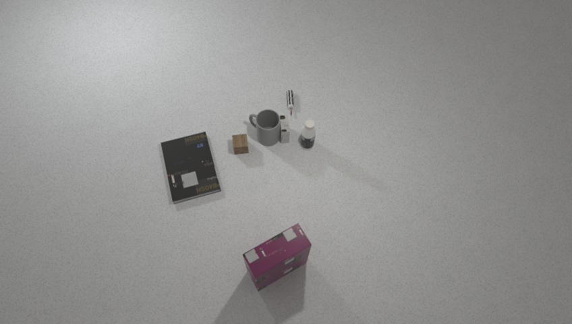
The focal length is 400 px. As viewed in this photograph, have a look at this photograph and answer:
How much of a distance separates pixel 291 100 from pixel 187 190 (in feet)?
1.638

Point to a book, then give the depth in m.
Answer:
[189,167], 1.363 m

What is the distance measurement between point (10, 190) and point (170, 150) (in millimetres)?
533

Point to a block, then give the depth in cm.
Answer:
(240, 144), 137.4 cm

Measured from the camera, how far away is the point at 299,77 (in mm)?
1575

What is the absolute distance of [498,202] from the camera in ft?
4.430

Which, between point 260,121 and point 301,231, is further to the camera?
point 260,121

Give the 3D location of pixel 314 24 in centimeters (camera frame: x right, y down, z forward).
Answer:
(12.1, -58.1, 170.8)

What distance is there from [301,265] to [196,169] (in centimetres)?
47.0

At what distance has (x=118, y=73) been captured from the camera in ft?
5.132

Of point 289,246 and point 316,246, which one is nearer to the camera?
point 289,246

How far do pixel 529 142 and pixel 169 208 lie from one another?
4.222 ft

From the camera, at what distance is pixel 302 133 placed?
1349 mm

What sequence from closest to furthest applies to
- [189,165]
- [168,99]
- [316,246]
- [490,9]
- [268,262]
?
1. [268,262]
2. [316,246]
3. [189,165]
4. [168,99]
5. [490,9]

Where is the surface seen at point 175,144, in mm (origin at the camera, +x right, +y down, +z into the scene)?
(-383, -60, 1403)

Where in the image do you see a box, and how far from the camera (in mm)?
(277, 256), 1046 mm

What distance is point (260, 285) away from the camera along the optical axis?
44.70 inches

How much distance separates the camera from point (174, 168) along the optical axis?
4.465ft

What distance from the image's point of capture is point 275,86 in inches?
61.12

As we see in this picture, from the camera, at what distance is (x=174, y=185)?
1.332 meters
